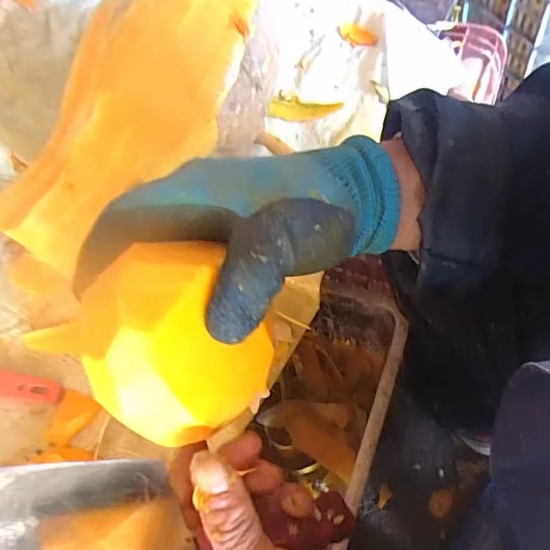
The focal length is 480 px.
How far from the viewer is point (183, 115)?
1.443ft

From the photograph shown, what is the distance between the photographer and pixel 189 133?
1.463 feet

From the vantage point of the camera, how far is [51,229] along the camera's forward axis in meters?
0.391

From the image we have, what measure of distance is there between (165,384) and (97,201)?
0.745 ft

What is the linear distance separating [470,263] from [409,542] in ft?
1.810

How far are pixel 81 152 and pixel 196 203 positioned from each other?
0.199 m

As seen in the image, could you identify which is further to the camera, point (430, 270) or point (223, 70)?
point (223, 70)

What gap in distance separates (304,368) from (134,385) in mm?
460

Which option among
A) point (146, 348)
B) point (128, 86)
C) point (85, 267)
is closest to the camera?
point (146, 348)

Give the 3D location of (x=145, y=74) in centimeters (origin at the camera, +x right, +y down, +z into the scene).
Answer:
(-9.5, -14.9, 42.3)

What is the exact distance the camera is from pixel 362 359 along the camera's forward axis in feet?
2.161

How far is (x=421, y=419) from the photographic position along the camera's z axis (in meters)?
0.719

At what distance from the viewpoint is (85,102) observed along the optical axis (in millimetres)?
418

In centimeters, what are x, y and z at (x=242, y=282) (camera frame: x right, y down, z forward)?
(-1.3, 0.5, 22.7)

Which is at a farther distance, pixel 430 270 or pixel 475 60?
pixel 475 60

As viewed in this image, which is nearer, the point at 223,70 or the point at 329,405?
the point at 223,70

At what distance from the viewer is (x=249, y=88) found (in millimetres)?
466

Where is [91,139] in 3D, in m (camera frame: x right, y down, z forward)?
(-0.136, -0.098, 0.419)

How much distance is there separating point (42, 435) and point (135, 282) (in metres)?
0.275

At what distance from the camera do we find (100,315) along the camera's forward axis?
22.3 cm

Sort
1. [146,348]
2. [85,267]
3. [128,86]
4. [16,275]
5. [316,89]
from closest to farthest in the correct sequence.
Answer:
[146,348] < [85,267] < [128,86] < [16,275] < [316,89]

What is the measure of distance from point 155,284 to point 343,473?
424 mm

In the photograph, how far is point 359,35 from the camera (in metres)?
0.613
